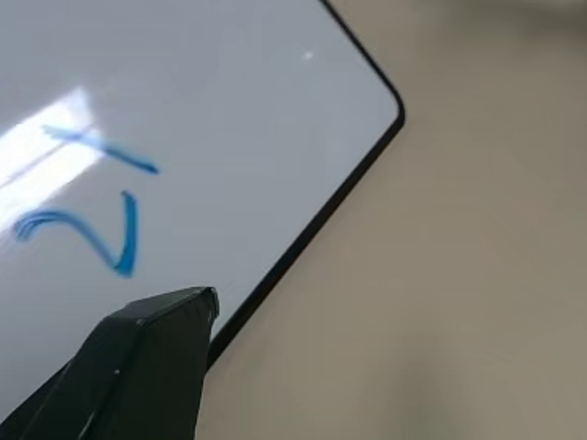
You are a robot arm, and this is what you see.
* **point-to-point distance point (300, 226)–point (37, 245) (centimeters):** 7.8
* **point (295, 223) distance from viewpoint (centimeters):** 20.5
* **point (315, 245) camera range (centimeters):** 23.2
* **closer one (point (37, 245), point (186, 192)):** point (37, 245)
